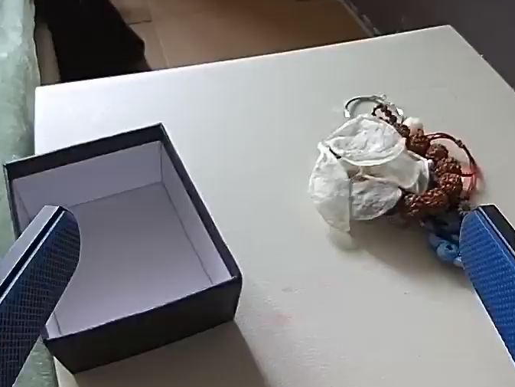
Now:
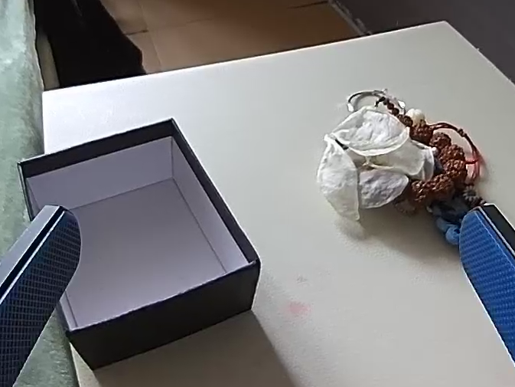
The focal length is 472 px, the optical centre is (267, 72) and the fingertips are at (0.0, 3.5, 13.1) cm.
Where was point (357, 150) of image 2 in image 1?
[351, 160]
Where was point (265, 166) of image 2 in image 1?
[255, 172]
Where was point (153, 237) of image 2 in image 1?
[138, 242]
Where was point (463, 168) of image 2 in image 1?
[458, 181]
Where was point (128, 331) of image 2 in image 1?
[108, 340]
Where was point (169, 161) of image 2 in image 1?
[158, 165]
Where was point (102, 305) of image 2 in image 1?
[83, 313]
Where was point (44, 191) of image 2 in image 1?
[30, 193]
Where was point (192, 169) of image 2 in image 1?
[179, 176]
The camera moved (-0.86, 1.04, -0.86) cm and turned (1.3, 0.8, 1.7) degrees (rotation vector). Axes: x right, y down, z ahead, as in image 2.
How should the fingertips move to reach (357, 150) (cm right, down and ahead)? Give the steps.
In image 1: (351, 160)
Lens distortion: small
Corrected for the turn = (351, 160) rotated by (-1.3, -0.8, -1.7) degrees = (347, 168)
Disparity in y = 168 − 150 = 18 px
Pixels from centre = 168 − 72 = 96 px
Depth = (focal length × move down − pixels from centre × move ahead) / disparity = (472 × 1.04 − 96 × (-0.86)) / 18 = (490.88 − (-82.56)) / 18 = 573.44 / 18 = 31.9 cm
Right of the camera ≈ 6.2 cm
Down from the camera ≈ 5.4 cm
Offset = (right, down, depth) − fingertips = (6.2, 5.4, 31.9) − (0.0, 3.5, 13.1) = (6.2, 1.9, 18.8) cm
Between the fingers? no
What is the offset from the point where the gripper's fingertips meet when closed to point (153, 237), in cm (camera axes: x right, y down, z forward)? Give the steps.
In image 1: (138, 242)
Lens distortion: too large to triangulate
Depth by eye ≈ 27.8 cm
Right of the camera ≈ -7.2 cm
Down from the camera ≈ 10.3 cm
Offset = (right, down, depth) − fingertips = (-7.2, 10.3, 27.8) − (0.0, 3.5, 13.1) = (-7.2, 6.8, 14.7) cm
Between the fingers? no
